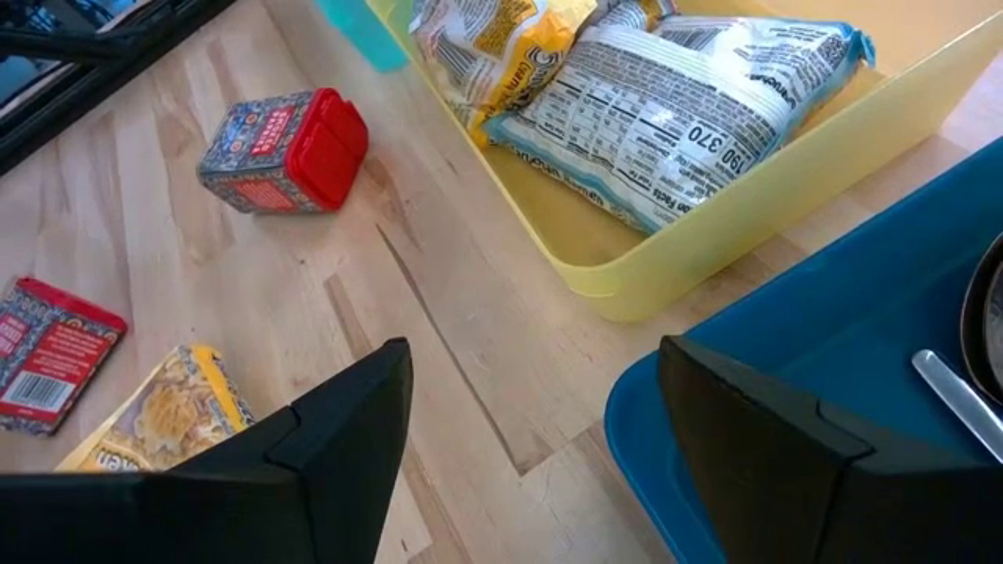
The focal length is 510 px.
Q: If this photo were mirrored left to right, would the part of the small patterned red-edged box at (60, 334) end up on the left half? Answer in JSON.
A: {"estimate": "no"}
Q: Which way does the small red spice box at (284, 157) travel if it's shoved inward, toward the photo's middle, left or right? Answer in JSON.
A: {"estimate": "right"}
